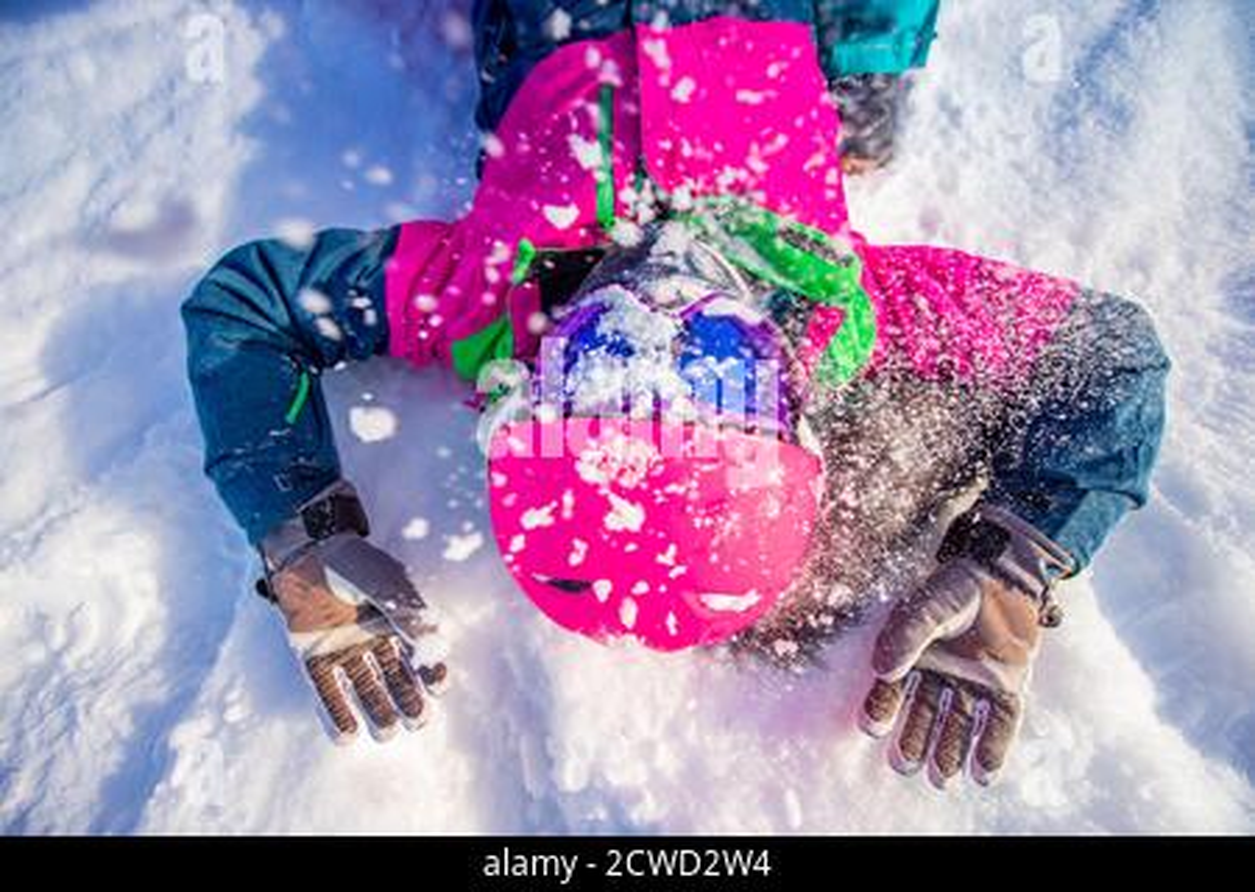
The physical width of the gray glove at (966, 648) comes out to 11.3 centimetres.
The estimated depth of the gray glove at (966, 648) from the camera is 87.5 centimetres.
